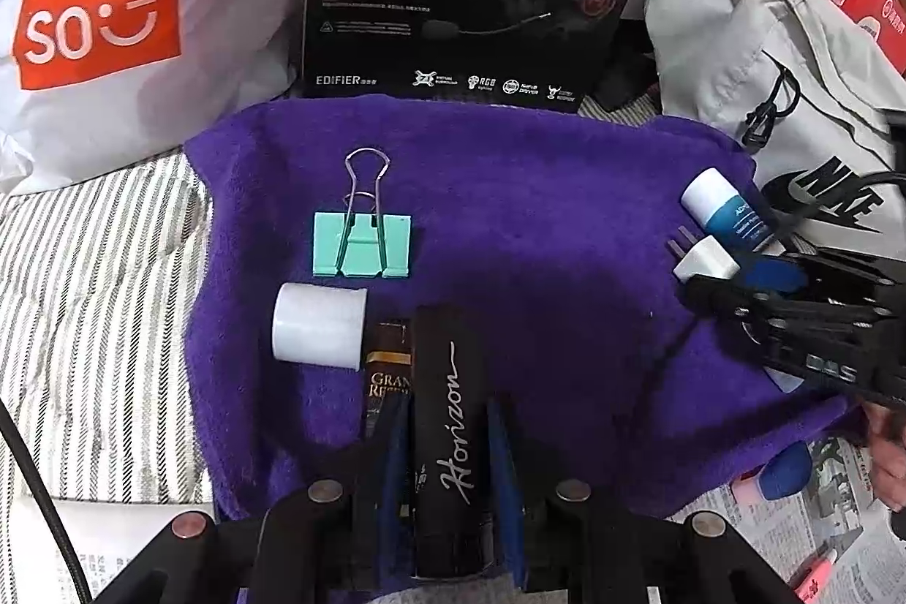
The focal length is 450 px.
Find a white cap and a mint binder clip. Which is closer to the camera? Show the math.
White cap: pixel (320, 325), depth: about 14.7 cm
Mint binder clip: pixel (362, 244), depth: about 18.6 cm
Depths: 14.7 < 18.6
Closer to the camera: white cap
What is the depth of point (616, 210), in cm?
25.4
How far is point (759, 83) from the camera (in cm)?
23.3
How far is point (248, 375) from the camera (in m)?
0.132
